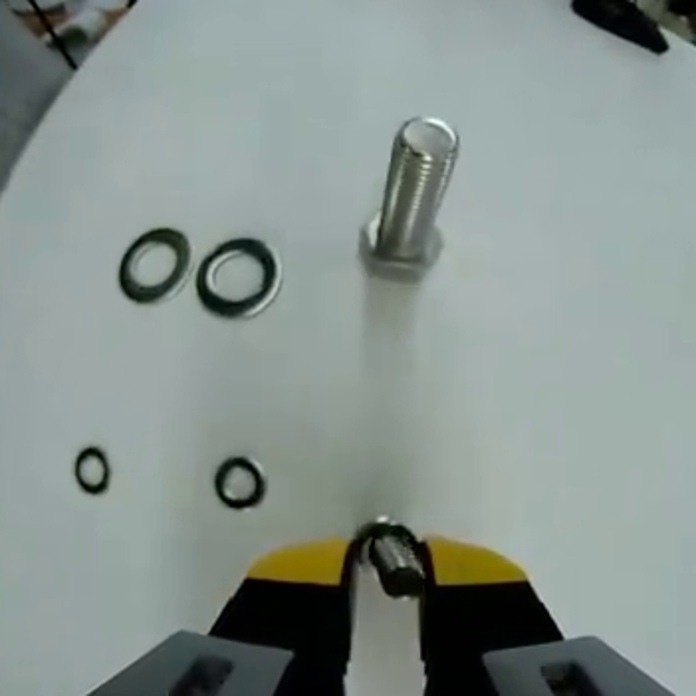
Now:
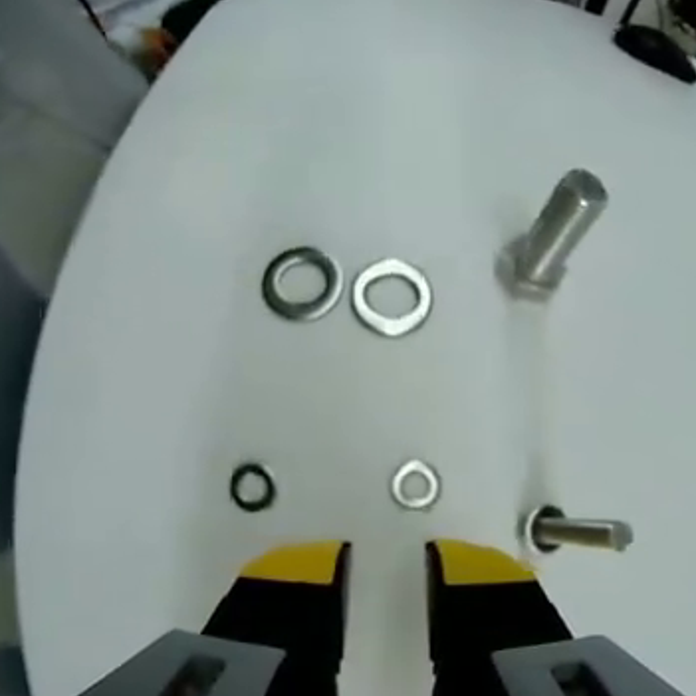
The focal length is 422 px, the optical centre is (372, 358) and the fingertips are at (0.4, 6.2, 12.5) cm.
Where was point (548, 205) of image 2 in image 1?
[394, 164]
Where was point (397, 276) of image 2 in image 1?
[250, 254]
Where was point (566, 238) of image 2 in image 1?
[420, 206]
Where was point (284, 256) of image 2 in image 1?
[144, 239]
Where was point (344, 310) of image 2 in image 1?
[189, 290]
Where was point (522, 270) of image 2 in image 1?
[386, 245]
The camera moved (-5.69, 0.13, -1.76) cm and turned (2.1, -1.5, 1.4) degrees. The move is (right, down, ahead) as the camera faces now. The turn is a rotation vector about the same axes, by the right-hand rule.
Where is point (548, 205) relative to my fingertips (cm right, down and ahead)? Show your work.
Match in image 1: (394, 164)
Lens distortion: too large to triangulate
Depth ≈ 14.2 cm
Right of the camera ≈ 6.6 cm
Down from the camera ≈ -5.8 cm
From the fingertips = (right, down, depth) − fingertips = (6.6, -5.8, 14.2) − (0.4, 6.2, 12.5) = (6.2, -12.0, 1.7) cm
Between the fingers? no
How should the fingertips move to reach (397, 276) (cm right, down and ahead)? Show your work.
Match in image 1: (250, 254)
Lens distortion: small
Without the rotation = (250, 254) rotated by (-2.1, 1.5, -1.4) degrees = (261, 274)
Shift in x = 261 − 397 = -136 px
Pixels from centre = 261 − 372 = -111 px
Depth = (focal length × move right − pixels from centre × move ahead) / shift = (422 × (-5.69) − (-111) × (-1.76)) / (-136) = (-2401.18 − 195.36) / (-136) = -2596.54 / (-136) = 19.1 cm
Right of the camera = (x − centre x) × depth / focal length = (397 − 372) × 19.1 / 422 = 1.1 cm
Down from the camera = (y − centre y) × depth / focal length = (276 − 358) × 19.1 / 422 = -3.7 cm
From the fingertips = (right, down, depth) − fingertips = (1.1, -3.7, 19.1) − (0.4, 6.2, 12.5) = (0.7, -9.9, 6.6) cm
Between the fingers? no
